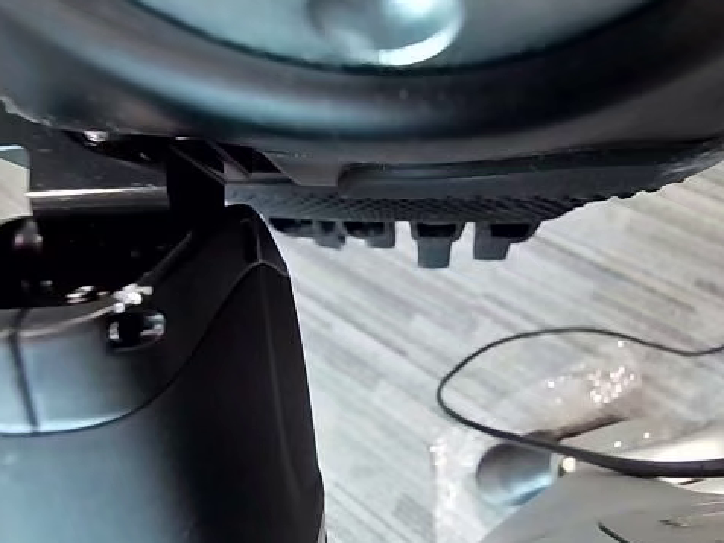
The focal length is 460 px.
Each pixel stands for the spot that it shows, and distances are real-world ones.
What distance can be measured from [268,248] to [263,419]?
24 millimetres

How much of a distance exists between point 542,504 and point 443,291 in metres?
0.335

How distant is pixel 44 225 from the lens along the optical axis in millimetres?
55

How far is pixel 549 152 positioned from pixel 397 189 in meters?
0.023

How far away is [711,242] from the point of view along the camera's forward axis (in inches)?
21.77

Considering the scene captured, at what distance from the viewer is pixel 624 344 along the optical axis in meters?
0.560

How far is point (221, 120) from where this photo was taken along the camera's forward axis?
0.171 feet

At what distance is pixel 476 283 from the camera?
2.011 ft

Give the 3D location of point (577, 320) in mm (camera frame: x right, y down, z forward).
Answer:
(269, 61, 576)

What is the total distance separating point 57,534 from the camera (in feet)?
0.147

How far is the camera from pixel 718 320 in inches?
21.27

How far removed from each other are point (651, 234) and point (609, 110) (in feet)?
2.008

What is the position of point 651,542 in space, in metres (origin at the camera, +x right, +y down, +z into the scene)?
(0.078, 0.073, 0.123)

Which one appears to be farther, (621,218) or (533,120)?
(621,218)

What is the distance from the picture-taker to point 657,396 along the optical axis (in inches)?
21.40

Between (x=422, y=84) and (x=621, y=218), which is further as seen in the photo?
(x=621, y=218)

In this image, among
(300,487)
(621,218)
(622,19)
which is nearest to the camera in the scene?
(622,19)

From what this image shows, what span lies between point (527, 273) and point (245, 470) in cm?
58.7

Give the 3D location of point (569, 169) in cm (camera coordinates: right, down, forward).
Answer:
(3.0, -1.5, 6.7)

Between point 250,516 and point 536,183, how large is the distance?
0.062 m

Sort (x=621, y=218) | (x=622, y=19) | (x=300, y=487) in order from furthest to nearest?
1. (x=621, y=218)
2. (x=300, y=487)
3. (x=622, y=19)

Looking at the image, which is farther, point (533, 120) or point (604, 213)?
point (604, 213)

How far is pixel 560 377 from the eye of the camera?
57.1cm
